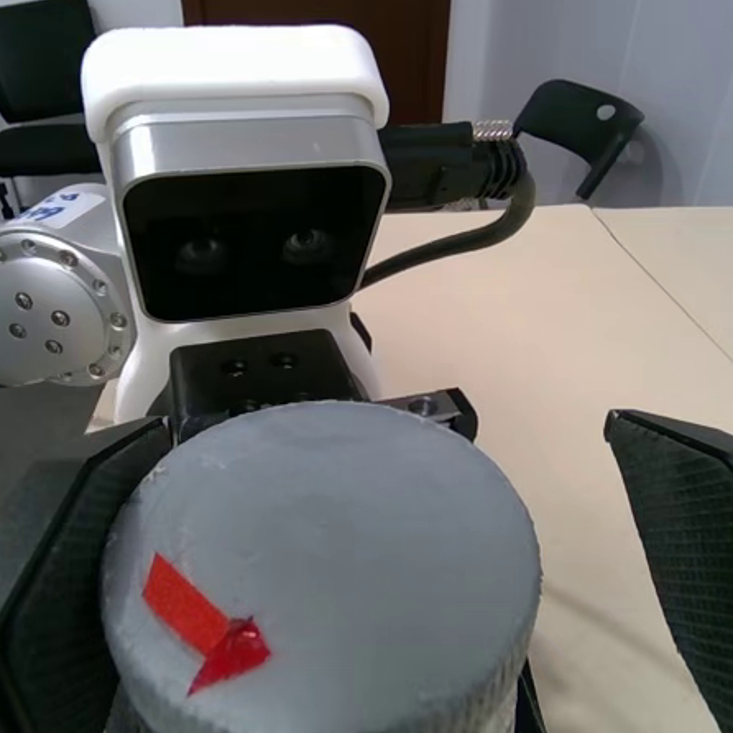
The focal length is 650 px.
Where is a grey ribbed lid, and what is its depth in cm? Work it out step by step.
Pixel: (347, 525)
Opposite edges: (104, 593), (538, 593)
Apparent span = 538 - 104 = 434 px
True span: about 4.3 cm
Distance = focal length * true span / apparent span = 650 * 4.3 / 434 = 6.4 cm
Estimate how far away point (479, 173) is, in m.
0.123
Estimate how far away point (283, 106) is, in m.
0.095
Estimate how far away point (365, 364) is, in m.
0.141
